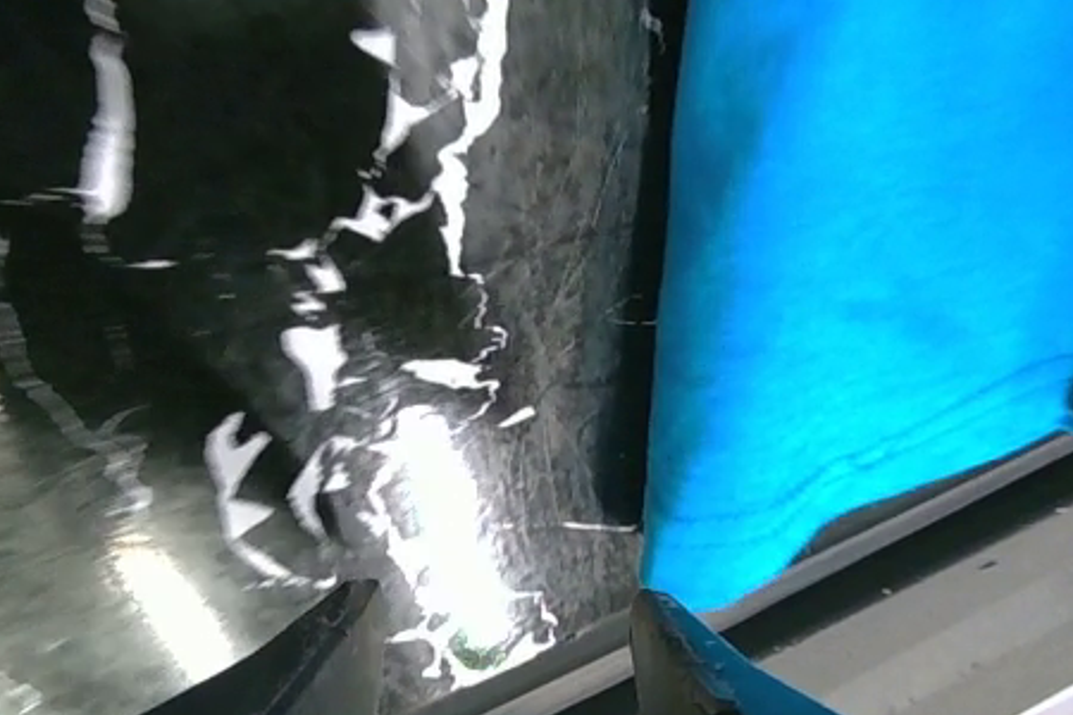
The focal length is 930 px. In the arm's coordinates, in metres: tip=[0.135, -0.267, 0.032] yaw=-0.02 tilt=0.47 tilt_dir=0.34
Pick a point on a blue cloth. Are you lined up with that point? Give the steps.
Blue cloth: pixel (978, 132)
Going straight down, the gripper lands at: (459, 532)
Gap right in the image ~ 0.084 m
Gap up in the image ~ 0.063 m
Image right, in the arm's axes = (cos(yaw), sin(yaw)) = (cos(-0.02), sin(-0.02)) = (1.000, -0.020)
Image up, in the arm's axes = (-sin(yaw), cos(yaw)) = (0.020, 1.000)
Move = gap right * image right + gap up * image up = 0.084 * (1.000, -0.020) + 0.063 * (0.020, 1.000) = (0.085, 0.061) m
New position = tip + move = (0.135, -0.267) + (0.085, 0.061) = (0.220, -0.206) m
Length of the move = sqrt(0.085**2 + 0.061**2) = 0.105 m
Lined up (within 0.02 m)? 0.105 >= 0.02, so no
